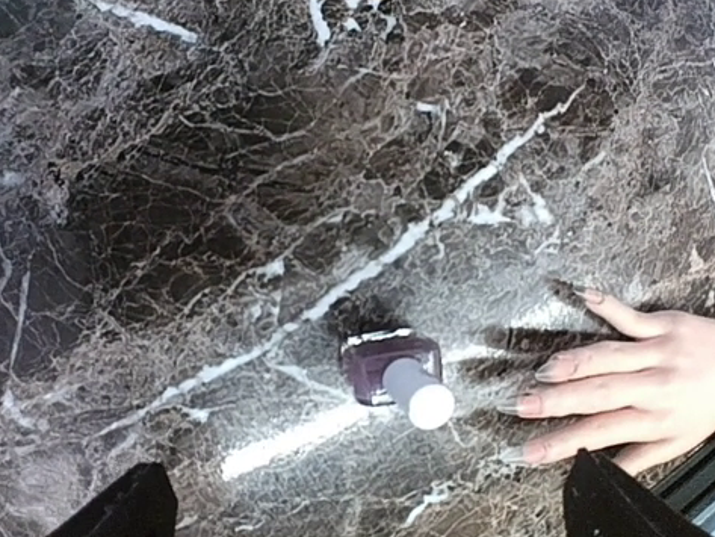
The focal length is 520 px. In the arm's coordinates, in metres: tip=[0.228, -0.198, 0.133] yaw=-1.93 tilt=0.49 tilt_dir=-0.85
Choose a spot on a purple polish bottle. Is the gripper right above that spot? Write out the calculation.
Purple polish bottle: at (390, 366)
Going straight down, the gripper lands at: (298, 352)
Offset right in the image ≈ 0.029 m
Offset up in the image ≈ 0.001 m
Image right, in the arm's axes = (cos(yaw), sin(yaw)) = (cos(-1.93), sin(-1.93)) = (-0.352, -0.936)
Image up, in the arm's axes = (-sin(yaw), cos(yaw)) = (0.936, -0.352)
Move = offset right * image right + offset up * image up = 0.029 * (-0.352, -0.936) + 0.001 * (0.936, -0.352) = (-0.009, -0.027) m
Goal = tip + move = (0.228, -0.198) + (-0.009, -0.027) = (0.219, -0.225) m
Length of the move = sqrt((-0.009)^2 + (-0.027)^2) = 0.028 m
Lined up (within 0.02 m)? 0.028 >= 0.02, so no
